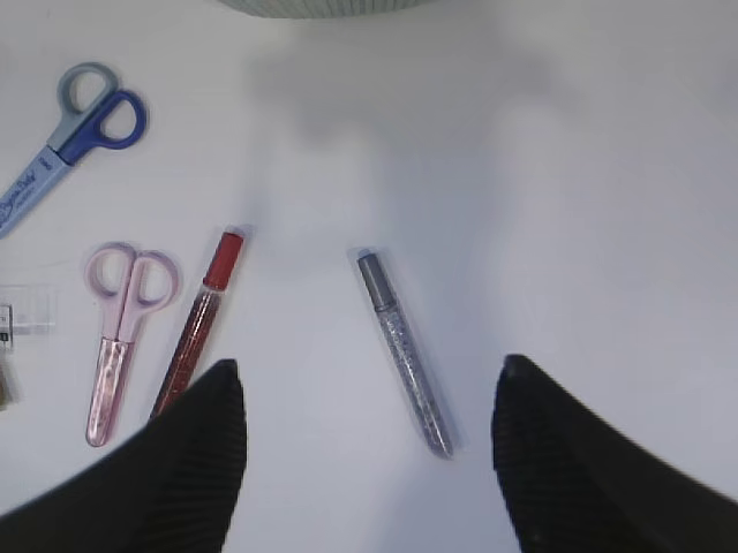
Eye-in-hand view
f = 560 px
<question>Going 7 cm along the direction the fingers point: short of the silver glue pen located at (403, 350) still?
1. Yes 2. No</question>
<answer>1</answer>
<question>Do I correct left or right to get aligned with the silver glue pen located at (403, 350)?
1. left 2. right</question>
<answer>2</answer>
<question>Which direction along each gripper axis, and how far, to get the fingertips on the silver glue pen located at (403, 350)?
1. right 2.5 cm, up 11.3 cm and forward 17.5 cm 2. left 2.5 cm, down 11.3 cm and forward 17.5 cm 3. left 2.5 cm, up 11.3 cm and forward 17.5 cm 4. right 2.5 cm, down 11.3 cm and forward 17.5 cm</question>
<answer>4</answer>
